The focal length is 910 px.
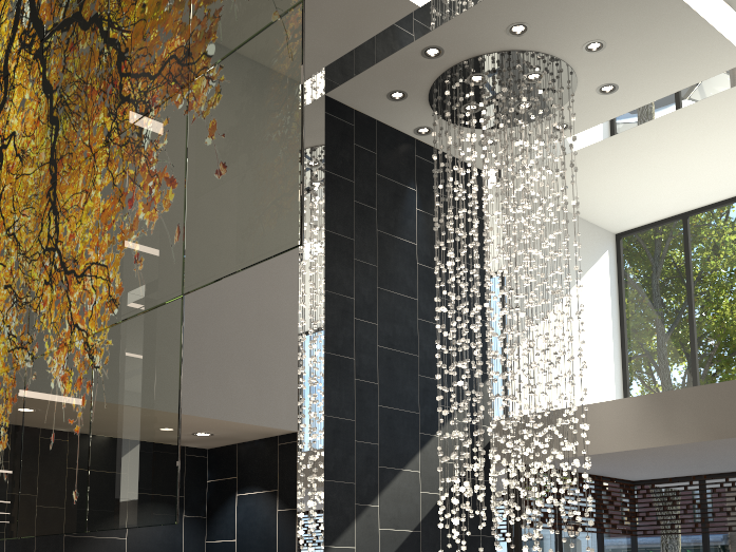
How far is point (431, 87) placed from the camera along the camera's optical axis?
339 inches

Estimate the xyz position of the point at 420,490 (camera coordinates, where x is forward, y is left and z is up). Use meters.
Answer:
(8.33, -0.50, -1.98)

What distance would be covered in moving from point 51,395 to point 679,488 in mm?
9272

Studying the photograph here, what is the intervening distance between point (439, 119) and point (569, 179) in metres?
2.05

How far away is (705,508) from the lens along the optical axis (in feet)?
33.2

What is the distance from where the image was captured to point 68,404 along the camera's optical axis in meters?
2.59

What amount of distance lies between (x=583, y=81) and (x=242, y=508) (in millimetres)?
4815

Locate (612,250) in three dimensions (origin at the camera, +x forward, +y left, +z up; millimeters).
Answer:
(11854, -3044, 276)

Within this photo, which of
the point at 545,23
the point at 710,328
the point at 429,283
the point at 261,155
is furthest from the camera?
the point at 710,328

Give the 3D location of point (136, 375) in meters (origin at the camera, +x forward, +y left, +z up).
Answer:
(2.34, 0.60, -0.25)

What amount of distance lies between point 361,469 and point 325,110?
326 cm

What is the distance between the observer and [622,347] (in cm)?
1148

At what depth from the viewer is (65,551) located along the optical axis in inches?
277

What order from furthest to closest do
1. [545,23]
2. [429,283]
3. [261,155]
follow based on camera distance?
[429,283] > [545,23] > [261,155]

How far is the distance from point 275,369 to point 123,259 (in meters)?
4.99

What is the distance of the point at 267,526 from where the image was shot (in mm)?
7442

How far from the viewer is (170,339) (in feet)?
7.40

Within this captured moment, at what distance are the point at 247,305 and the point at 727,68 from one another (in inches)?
182

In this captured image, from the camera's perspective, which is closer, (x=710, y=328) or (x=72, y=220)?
(x=72, y=220)

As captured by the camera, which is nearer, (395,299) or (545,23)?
(545,23)

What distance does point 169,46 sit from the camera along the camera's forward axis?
8.41ft

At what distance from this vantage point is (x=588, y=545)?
33.0 ft

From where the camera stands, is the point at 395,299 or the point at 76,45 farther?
the point at 395,299
